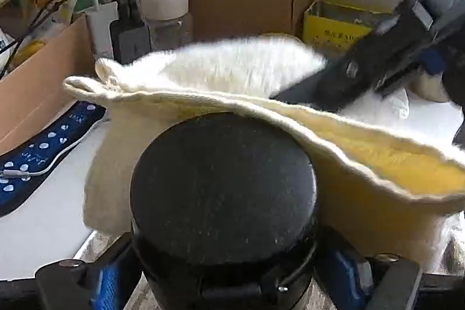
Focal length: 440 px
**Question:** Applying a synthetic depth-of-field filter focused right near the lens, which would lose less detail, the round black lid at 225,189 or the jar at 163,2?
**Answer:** the round black lid

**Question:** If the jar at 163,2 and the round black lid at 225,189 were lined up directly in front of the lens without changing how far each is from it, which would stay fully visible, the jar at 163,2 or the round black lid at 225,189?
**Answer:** the round black lid

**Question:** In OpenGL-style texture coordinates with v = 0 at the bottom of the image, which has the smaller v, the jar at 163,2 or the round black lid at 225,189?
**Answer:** the round black lid

